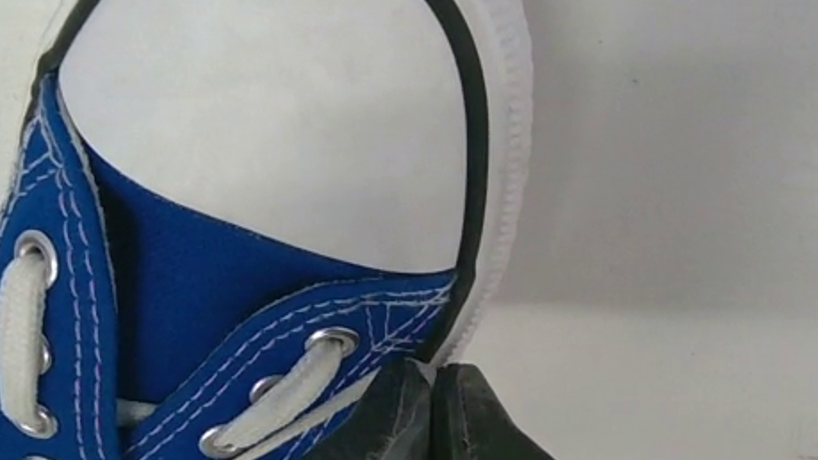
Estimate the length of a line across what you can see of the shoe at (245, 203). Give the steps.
Actual size ≈ 8.0 cm
Edges: (22, 138), (498, 277)
Apparent size = √((498 - 22)² + (277 - 138)²) = 496 px
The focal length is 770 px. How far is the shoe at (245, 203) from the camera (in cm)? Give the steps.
Depth = focal length × actual size / apparent size = 770 × 8.0 / 496 = 12.4 cm
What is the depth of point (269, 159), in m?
0.11
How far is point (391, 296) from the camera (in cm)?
12.8
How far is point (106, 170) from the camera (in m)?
0.11
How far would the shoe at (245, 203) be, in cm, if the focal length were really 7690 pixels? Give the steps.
Depth = focal length × actual size / apparent size = 7690 × 8.0 / 496 = 124.0 cm
